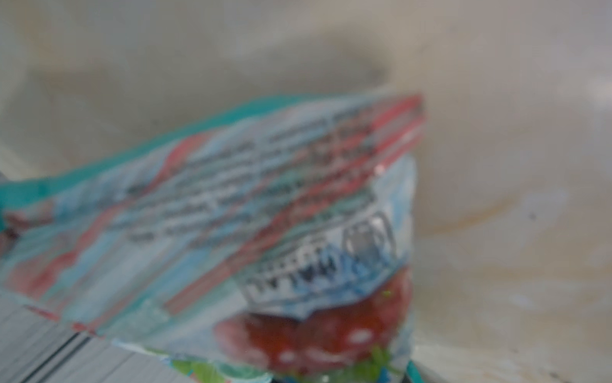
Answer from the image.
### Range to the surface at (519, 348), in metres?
0.063m.

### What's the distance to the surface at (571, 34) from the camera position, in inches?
1.1in.

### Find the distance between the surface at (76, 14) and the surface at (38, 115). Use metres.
0.034m.

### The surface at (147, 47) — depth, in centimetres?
4.6cm.

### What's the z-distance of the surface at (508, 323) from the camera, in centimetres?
5.8cm.

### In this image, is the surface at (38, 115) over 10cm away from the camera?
No.

